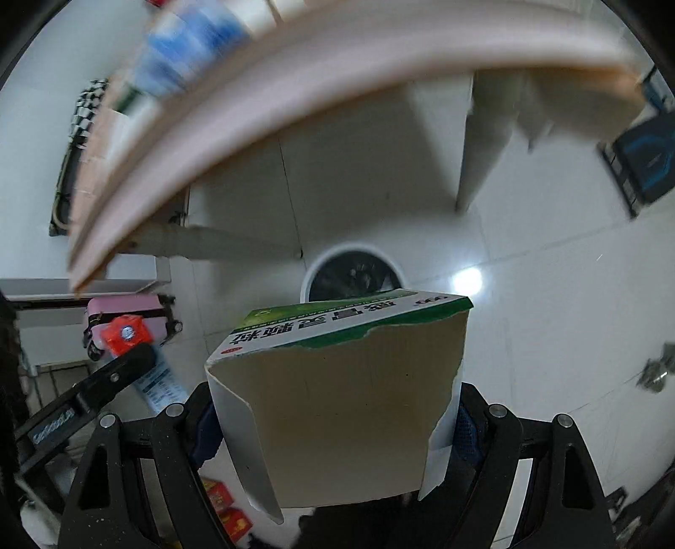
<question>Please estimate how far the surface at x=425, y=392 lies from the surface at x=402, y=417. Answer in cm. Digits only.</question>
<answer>1.2</answer>
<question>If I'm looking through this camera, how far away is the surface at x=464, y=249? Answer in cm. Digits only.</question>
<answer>69.5</answer>
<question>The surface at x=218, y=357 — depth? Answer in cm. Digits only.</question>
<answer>7.8</answer>
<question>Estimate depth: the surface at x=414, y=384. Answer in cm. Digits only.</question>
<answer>8.1</answer>
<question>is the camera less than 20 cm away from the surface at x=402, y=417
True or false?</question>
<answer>True.</answer>
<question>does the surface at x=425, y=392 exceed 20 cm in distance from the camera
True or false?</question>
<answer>False.</answer>
